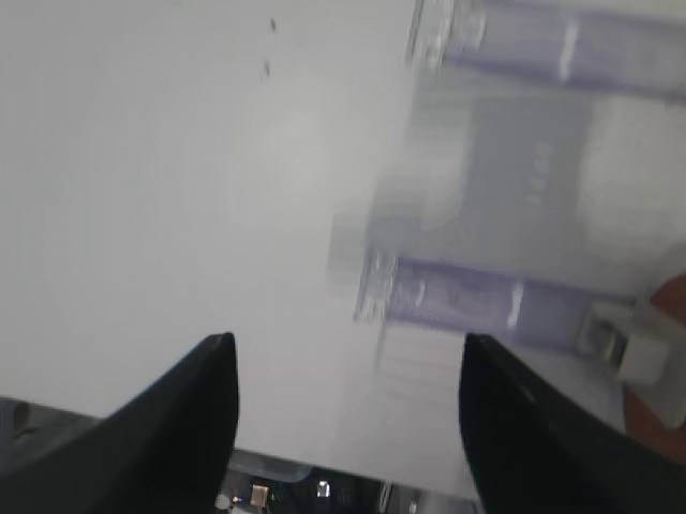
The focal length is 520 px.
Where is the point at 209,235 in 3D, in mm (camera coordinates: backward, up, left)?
(-260, -1, 67)

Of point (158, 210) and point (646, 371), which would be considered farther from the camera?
point (158, 210)

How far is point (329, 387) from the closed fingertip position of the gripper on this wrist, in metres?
0.157

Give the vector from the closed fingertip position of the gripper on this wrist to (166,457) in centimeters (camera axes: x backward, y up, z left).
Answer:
(4.2, -0.6, 2.7)

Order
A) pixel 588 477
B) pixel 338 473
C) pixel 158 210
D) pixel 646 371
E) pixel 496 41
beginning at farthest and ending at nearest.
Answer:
pixel 338 473
pixel 158 210
pixel 496 41
pixel 646 371
pixel 588 477

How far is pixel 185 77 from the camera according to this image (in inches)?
9.78

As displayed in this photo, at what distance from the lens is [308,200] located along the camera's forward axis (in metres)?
0.252

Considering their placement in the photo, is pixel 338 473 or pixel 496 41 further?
pixel 338 473

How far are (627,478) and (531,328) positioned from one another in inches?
7.74

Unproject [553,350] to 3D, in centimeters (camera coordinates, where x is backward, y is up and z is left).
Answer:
(-25.4, -5.7, -10.1)

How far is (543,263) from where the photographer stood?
24.7cm

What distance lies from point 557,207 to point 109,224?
0.217 metres

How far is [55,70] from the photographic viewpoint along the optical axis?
0.254 m

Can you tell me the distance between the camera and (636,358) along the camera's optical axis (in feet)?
0.681

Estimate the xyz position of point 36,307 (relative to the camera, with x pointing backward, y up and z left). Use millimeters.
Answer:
(-278, -39, 161)

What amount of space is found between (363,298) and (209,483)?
0.162m

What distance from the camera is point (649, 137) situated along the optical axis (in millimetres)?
233

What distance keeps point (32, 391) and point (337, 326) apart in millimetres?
172

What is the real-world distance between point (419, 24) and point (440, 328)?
142mm

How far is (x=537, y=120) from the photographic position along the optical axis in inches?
9.29

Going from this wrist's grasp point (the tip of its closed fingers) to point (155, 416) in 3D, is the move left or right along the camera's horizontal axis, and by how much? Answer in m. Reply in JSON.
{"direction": "left", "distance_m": 0.030}

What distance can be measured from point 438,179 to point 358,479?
0.556ft

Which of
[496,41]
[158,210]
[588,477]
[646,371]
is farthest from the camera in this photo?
[158,210]

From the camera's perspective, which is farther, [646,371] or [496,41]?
[496,41]

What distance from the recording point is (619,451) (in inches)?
2.83

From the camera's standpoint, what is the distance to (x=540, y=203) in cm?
24.2

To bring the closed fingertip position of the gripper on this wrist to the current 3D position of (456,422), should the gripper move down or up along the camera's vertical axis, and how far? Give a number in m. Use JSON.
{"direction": "down", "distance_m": 0.068}
